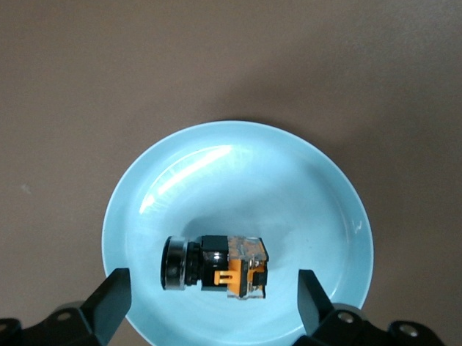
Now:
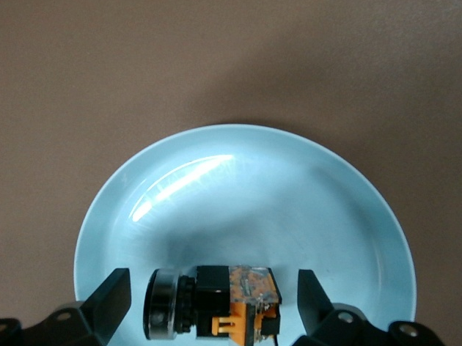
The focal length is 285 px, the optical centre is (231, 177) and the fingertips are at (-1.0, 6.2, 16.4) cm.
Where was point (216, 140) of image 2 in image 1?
[219, 133]
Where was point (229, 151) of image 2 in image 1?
[230, 142]
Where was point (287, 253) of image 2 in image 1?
[276, 227]
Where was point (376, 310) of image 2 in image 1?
[343, 279]
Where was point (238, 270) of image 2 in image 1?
[235, 239]
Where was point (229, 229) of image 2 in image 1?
[229, 206]
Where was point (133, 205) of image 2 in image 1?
[149, 187]
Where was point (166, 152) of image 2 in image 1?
[177, 143]
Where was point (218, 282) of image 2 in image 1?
[219, 246]
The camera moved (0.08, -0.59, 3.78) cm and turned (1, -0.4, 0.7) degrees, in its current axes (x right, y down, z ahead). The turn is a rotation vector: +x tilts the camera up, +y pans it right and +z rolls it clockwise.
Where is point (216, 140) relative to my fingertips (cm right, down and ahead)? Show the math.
Match in image 1: (219, 133)
Lens distortion: small
Without the rotation = (219, 133) rotated by (-1, 0.4, -0.7) degrees = (221, 138)
Shift in x = 221 − 216 = 5 px, too small to triangulate
Depth by eye ≈ 14.7 cm
Right of the camera = (x − centre x) × depth / focal length = (216 − 231) × 14.7 / 285 = -0.8 cm
Down from the camera = (y − centre y) × depth / focal length = (140 − 177) × 14.7 / 285 = -1.9 cm
From the fingertips = (right, down, depth) − fingertips = (-0.8, -1.9, 14.7) − (-1.0, 6.2, 16.4) = (0.2, -8.1, -1.7) cm
Between the fingers? no
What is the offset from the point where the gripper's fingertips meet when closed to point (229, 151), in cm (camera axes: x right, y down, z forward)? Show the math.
Match in image 1: (230, 142)
Lens distortion: small
Without the rotation = (230, 142) rotated by (-1, 0.4, -0.7) degrees = (232, 147)
Shift in y = 147 − 151 = -4 px, too small to triangulate
Depth by eye ≈ 15.1 cm
Right of the camera = (x − centre x) × depth / focal length = (229 − 231) × 15.1 / 285 = -0.1 cm
Down from the camera = (y − centre y) × depth / focal length = (151 − 177) × 15.1 / 285 = -1.4 cm
From the fingertips = (right, down, depth) − fingertips = (-0.1, -1.4, 15.1) − (-1.0, 6.2, 16.4) = (0.9, -7.6, -1.3) cm
Between the fingers? no
